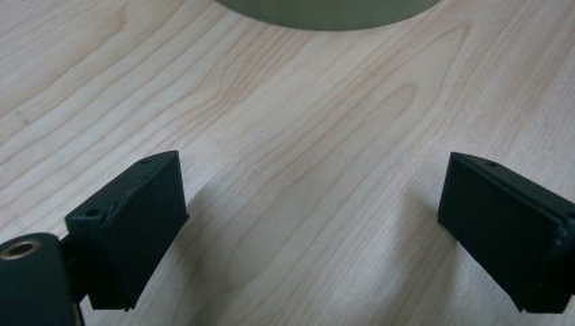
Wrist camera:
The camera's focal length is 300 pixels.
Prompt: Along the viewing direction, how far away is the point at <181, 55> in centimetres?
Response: It's roughly 13.0 centimetres from the lens.

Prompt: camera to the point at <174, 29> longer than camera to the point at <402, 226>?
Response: yes

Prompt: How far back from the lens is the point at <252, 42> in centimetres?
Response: Depth: 13.3 centimetres.

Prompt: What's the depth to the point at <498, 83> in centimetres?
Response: Looks like 12.3 centimetres.

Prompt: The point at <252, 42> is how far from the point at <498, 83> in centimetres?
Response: 10.7 centimetres

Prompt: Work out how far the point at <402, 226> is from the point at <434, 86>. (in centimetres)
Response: Somewhere around 6.3 centimetres.

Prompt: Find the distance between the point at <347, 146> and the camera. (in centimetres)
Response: Close to 11.0 centimetres.

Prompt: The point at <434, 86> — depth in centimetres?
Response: Roughly 12.2 centimetres from the viewpoint.

